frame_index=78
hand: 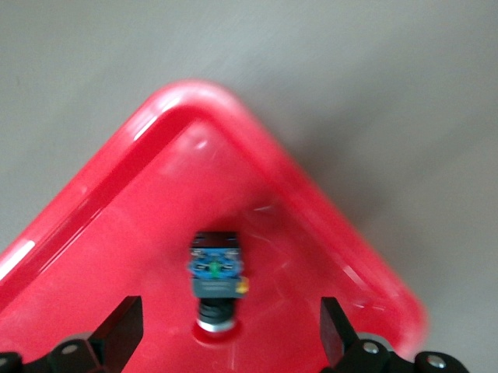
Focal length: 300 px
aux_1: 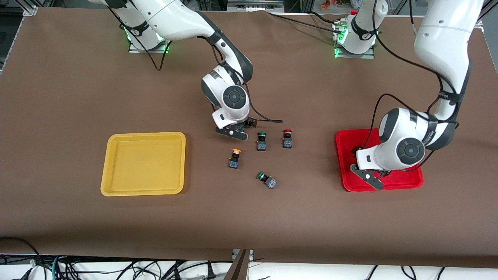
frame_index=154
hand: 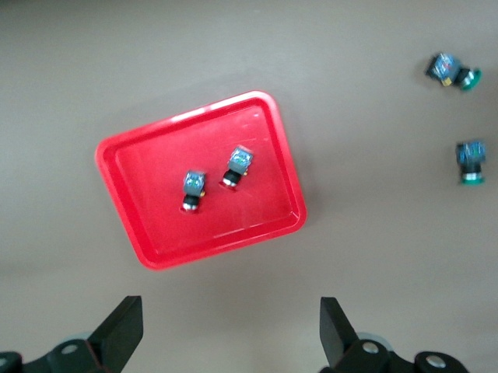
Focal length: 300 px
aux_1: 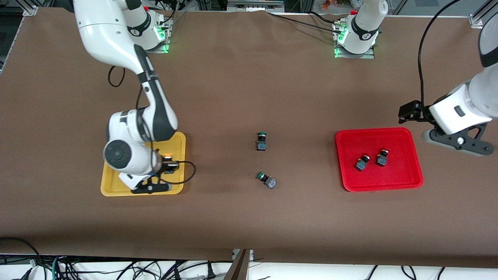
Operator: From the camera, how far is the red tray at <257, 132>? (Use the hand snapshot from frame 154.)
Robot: 54.7 cm
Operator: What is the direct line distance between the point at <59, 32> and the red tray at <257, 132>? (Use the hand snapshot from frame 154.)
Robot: 37.7 cm
